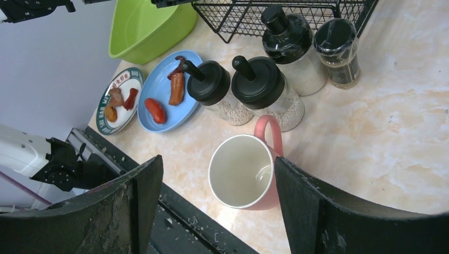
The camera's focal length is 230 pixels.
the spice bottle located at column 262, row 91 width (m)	0.057
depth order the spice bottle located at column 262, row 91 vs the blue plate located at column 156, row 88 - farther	blue plate
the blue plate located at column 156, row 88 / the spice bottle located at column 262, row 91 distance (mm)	369
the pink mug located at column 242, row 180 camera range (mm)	307
